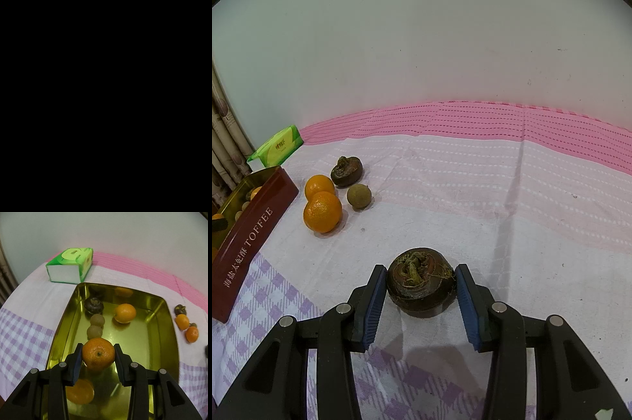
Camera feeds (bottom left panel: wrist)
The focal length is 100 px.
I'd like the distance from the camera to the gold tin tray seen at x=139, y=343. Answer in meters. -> Approximately 0.164 meters.
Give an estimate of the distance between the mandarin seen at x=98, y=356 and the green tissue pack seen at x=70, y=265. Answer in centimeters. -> I get 20.0 centimeters.
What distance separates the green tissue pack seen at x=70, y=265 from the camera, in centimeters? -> Maybe 19.4 centimeters.
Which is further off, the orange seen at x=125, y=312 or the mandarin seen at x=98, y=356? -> Looks like the orange.
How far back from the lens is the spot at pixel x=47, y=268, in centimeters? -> I'd say 20.0 centimeters.
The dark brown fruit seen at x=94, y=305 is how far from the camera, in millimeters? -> About 173 millimeters from the camera.
